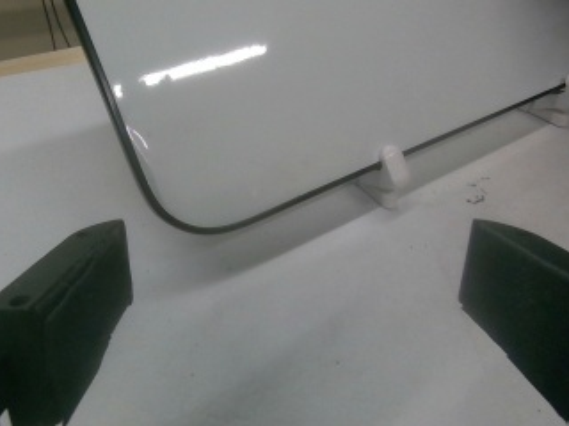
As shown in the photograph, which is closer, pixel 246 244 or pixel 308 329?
pixel 308 329

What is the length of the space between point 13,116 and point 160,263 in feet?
0.613

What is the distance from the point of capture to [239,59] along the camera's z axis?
0.551ft

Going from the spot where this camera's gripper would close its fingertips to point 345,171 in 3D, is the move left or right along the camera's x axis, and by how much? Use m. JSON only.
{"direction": "right", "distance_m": 0.028}

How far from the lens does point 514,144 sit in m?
0.273

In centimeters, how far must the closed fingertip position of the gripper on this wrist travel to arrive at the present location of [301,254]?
8.1

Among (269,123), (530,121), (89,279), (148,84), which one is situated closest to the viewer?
(89,279)

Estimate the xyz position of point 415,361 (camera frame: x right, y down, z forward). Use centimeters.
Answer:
(5.2, 6.0, 15.8)

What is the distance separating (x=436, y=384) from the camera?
153 millimetres

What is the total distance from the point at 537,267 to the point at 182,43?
0.146m

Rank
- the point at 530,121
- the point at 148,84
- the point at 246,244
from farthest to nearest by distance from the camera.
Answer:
the point at 530,121 → the point at 246,244 → the point at 148,84

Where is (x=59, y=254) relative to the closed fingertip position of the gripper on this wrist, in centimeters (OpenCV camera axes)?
(-4.6, 0.2, -4.1)

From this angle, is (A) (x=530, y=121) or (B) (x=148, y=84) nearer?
(B) (x=148, y=84)

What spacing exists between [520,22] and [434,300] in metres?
0.197

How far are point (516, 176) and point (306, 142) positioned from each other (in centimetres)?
14.7

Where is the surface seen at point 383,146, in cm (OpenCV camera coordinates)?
(5.1, -3.5, 20.6)

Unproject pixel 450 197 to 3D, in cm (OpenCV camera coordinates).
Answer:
(9.5, -0.9, 23.0)

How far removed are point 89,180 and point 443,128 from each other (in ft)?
0.688

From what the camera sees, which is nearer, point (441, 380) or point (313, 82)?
point (441, 380)

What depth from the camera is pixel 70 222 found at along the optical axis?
20.0 centimetres

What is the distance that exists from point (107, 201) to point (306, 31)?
5.51 inches

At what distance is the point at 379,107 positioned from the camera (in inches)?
8.02

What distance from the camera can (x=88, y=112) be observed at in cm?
27.3

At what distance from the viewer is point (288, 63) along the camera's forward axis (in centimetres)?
17.9

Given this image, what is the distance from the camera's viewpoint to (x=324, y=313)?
0.561 feet

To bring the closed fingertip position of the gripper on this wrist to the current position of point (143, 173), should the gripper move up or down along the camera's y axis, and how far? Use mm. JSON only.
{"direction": "up", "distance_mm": 23}

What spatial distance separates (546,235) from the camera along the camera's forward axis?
21.3 cm
